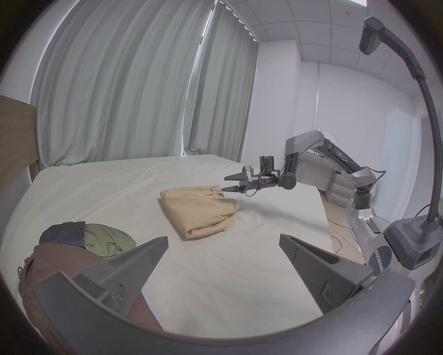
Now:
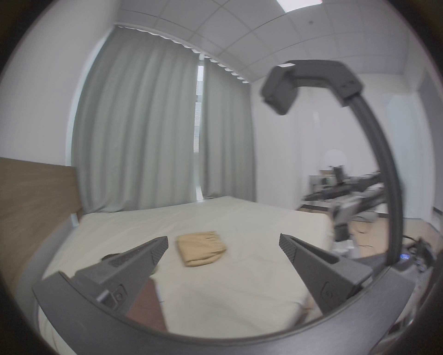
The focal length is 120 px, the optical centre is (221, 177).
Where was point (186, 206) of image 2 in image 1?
[167, 158]
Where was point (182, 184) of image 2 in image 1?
[164, 133]
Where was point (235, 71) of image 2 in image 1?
[247, 26]
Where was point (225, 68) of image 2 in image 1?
[238, 19]
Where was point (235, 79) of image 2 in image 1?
[246, 33]
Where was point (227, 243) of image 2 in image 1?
hidden
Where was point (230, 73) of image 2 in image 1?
[243, 26]
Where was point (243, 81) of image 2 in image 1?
[253, 38]
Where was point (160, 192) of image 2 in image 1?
[136, 138]
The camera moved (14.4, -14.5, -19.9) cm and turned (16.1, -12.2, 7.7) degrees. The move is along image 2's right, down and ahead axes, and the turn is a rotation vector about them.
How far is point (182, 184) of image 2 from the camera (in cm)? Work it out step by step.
Match in image 1: (164, 133)
Lens distortion: too large to triangulate
Estimated depth: about 153.2 cm
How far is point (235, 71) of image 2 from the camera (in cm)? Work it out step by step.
Match in image 1: (247, 26)
Lens distortion: too large to triangulate
Estimated depth: about 206.4 cm
